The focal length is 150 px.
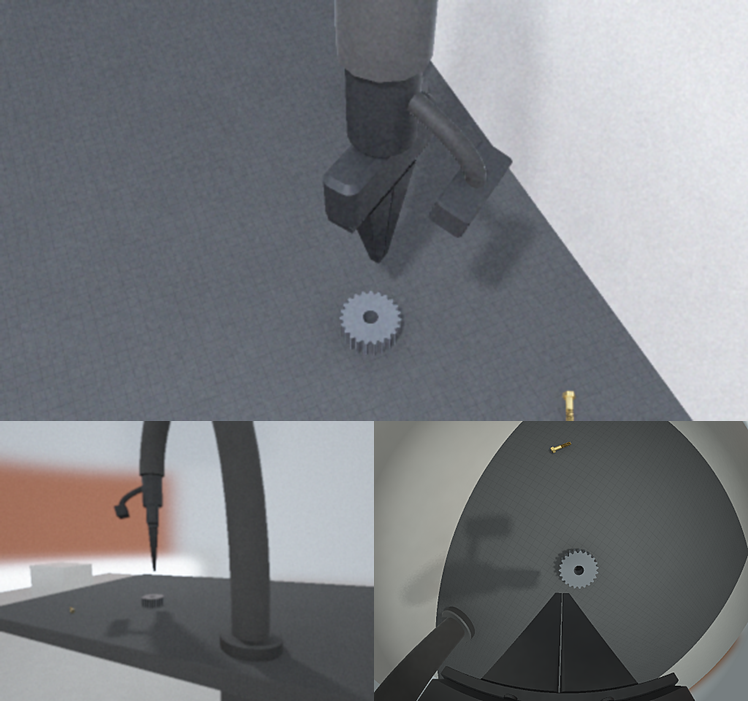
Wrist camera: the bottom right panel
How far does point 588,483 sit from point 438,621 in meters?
0.47

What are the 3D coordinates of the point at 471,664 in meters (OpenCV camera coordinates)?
(-0.272, 0.316, 0.307)

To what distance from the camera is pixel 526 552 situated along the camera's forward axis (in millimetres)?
214

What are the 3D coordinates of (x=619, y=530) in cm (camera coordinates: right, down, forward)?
(8.6, -4.4, 20.0)

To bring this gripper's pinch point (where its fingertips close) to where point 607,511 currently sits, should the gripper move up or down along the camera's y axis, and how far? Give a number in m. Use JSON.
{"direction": "up", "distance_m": 0.104}

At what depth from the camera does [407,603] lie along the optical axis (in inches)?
15.78

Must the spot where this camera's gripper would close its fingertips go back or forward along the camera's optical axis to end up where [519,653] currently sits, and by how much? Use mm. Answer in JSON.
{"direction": "back", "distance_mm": 80}

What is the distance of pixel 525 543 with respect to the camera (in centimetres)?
21.2

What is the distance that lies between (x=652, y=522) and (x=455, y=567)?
35.4cm

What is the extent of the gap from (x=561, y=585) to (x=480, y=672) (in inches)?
16.28

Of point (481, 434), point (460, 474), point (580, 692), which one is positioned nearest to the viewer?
point (580, 692)

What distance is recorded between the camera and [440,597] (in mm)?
250

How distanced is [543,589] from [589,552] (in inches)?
3.64

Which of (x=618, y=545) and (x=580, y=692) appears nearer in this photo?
(x=580, y=692)

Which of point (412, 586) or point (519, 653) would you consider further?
point (412, 586)

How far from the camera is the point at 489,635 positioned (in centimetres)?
26.3

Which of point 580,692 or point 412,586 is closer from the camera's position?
point 580,692

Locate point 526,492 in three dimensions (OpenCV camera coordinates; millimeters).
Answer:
(-49, -100, 193)

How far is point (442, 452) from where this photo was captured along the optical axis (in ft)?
0.84

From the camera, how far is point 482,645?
10.82 inches

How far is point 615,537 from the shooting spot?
20.2 centimetres

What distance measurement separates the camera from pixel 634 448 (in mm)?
165

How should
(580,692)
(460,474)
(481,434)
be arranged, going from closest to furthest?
1. (580,692)
2. (481,434)
3. (460,474)

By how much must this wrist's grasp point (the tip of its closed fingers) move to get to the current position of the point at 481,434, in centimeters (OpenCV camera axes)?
(-29.3, -49.6, 19.7)

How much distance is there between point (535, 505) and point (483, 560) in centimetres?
12.3

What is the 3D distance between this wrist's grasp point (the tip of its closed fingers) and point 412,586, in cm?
74.9

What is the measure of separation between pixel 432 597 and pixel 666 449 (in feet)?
3.74
